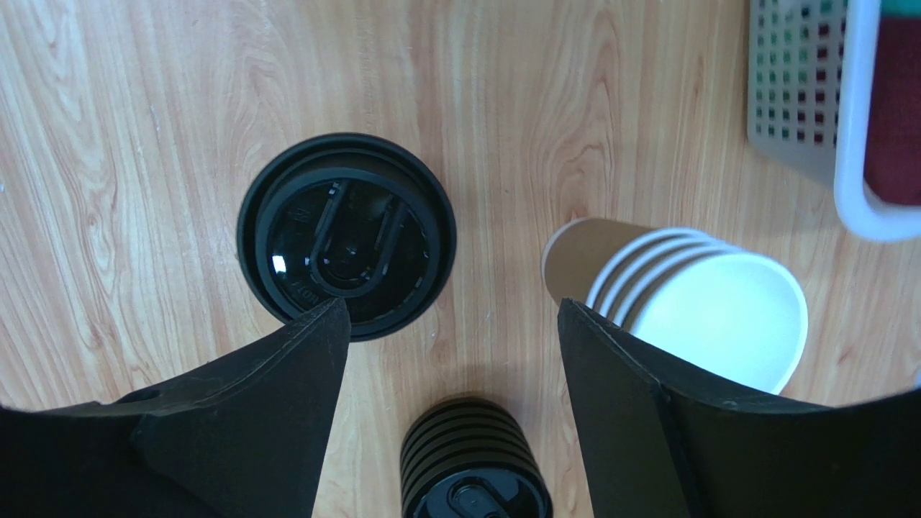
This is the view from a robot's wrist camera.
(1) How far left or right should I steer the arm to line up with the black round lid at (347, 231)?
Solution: left 41 mm
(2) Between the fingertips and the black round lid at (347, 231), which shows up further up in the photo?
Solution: the black round lid at (347, 231)
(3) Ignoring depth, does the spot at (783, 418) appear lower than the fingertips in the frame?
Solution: yes
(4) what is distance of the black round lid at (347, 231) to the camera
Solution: 178 mm
